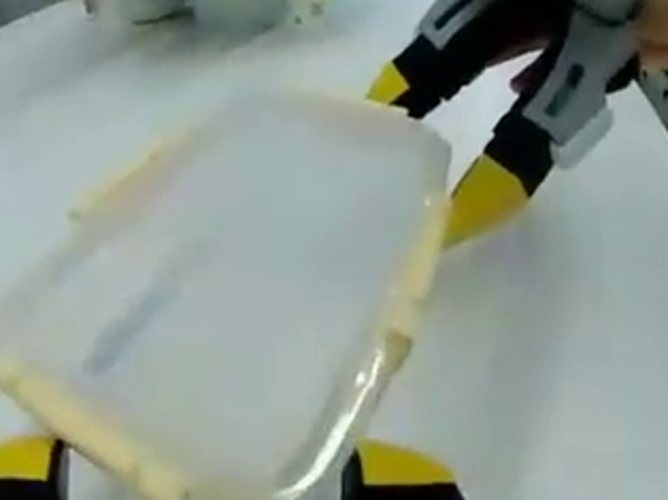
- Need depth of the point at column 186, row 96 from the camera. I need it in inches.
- Close to 14.4 inches.
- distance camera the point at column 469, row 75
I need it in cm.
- The depth is 20.4 centimeters.
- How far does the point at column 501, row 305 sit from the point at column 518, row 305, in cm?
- 1.0 centimeters
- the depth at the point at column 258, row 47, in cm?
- Around 46.7 centimeters.
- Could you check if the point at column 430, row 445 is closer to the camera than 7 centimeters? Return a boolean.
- false
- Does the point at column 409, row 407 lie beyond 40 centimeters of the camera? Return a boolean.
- false
